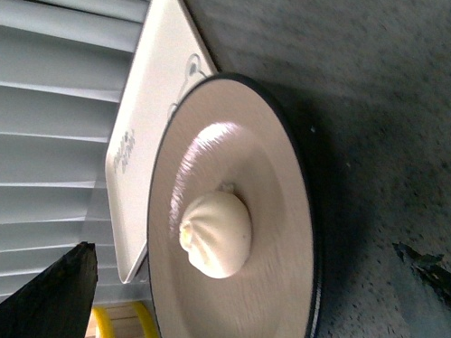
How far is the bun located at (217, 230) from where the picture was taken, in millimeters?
Its depth is about 225mm.
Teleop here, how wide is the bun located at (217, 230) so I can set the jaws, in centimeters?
Approximately 4.8cm.
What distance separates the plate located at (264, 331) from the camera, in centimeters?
21.3cm, roughly.
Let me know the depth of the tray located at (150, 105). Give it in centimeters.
Close to 50.4cm.
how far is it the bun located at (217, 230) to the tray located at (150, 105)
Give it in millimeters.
Close to 319mm.
